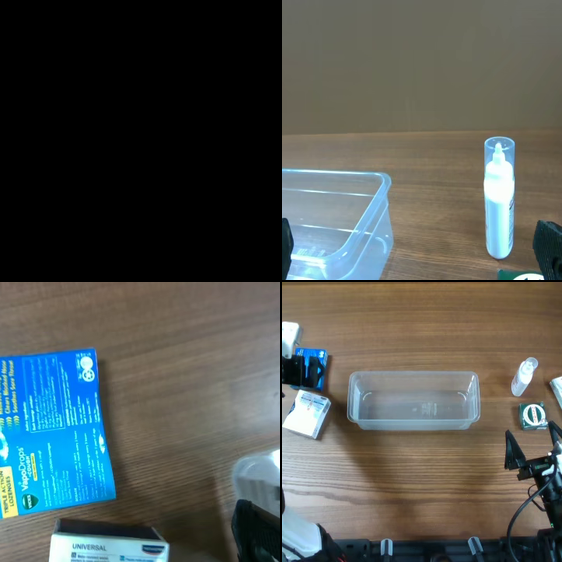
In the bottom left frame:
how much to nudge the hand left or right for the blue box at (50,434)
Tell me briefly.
4.4 cm to the left, more or less.
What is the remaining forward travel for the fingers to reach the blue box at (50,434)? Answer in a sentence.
It's 8.7 cm.
